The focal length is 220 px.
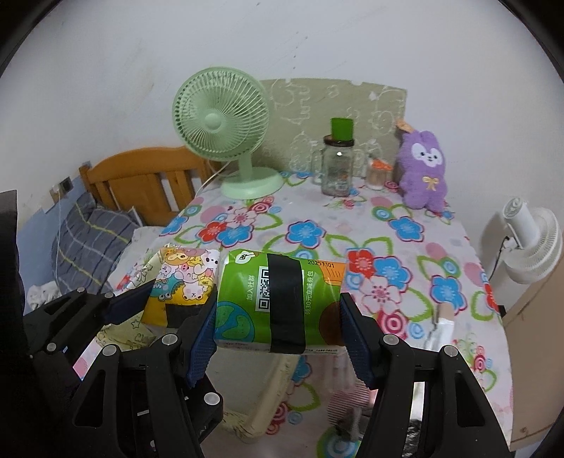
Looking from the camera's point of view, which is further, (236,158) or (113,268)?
(113,268)

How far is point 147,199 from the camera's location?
2.692 feet

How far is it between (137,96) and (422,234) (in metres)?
0.985

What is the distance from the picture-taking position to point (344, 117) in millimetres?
496

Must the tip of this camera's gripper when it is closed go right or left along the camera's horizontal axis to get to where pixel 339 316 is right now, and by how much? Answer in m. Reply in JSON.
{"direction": "right", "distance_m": 0.029}

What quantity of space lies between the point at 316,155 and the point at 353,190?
0.524 ft

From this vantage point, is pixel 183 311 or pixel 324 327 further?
pixel 183 311

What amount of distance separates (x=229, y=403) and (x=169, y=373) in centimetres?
19.0

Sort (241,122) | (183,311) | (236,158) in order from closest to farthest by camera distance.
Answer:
1. (183,311)
2. (241,122)
3. (236,158)

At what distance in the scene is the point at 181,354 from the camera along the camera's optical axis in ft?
0.222

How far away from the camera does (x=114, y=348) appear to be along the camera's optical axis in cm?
6.1

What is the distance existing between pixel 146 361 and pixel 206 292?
84 millimetres

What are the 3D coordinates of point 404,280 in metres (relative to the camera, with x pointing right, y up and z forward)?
(0.200, -0.062, 0.304)

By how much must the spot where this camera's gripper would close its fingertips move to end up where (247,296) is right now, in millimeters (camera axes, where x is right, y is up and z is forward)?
(-17, 9, -25)

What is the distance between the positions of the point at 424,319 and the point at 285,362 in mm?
226

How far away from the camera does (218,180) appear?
2.049ft

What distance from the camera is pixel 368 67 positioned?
383mm

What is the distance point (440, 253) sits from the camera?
338mm

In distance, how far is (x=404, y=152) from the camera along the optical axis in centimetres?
44.6

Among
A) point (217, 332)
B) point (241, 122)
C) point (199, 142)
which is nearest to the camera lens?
point (217, 332)

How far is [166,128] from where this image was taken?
61.3cm

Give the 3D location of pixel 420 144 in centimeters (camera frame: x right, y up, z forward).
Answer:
(35.4, 24.5, 42.4)

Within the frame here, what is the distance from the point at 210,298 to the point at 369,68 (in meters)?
0.606

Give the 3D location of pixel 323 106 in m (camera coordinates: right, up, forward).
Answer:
(0.115, 0.360, 0.493)

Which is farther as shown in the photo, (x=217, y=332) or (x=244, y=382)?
(x=244, y=382)

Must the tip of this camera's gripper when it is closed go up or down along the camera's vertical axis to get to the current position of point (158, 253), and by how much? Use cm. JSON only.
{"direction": "up", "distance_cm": 2.2}

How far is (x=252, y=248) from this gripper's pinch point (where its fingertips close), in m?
0.265
